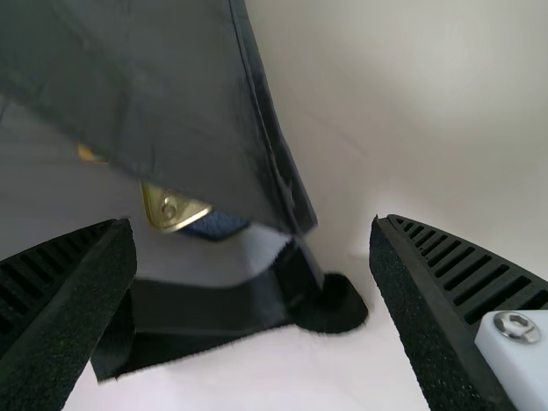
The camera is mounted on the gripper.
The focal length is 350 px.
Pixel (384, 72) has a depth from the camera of 21 cm.
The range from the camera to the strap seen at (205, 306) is 19 cm.
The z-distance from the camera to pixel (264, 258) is 21 cm.
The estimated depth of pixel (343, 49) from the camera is 22 cm.
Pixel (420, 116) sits 19 cm from the camera.
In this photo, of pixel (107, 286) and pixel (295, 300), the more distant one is pixel (295, 300).
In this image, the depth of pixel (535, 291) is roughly 7 cm.
